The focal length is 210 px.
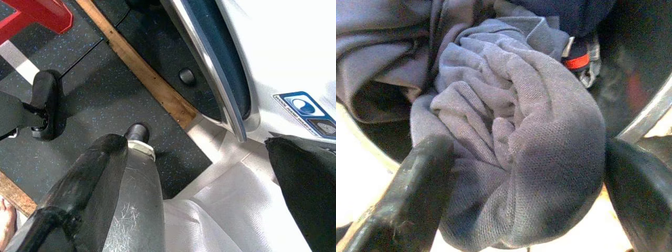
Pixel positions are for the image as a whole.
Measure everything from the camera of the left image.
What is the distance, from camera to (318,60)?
0.337ft

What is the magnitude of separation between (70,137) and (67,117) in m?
0.057

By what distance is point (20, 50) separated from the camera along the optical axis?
1.898 feet

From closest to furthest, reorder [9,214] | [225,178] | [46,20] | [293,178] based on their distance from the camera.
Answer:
[293,178], [225,178], [46,20], [9,214]

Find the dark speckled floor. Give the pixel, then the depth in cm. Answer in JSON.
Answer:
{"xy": [95, 100], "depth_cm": 60.5}

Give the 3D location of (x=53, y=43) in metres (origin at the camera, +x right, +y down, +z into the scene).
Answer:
(-0.314, -0.219, 0.577)

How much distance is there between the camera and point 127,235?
0.358 ft

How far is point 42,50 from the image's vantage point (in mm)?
579

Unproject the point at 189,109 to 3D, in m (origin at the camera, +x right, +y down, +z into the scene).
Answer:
(0.065, -0.045, 0.663)

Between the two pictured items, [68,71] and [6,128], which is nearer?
[6,128]

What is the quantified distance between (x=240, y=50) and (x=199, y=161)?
1.734 feet

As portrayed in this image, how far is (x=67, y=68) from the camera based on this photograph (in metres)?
0.589

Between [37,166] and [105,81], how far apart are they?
1.055 feet

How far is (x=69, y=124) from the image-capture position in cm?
61.2

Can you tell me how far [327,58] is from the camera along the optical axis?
0.098 m

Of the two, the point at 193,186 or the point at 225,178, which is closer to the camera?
the point at 225,178

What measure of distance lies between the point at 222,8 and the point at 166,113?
0.497 meters

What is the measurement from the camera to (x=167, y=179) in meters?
0.650
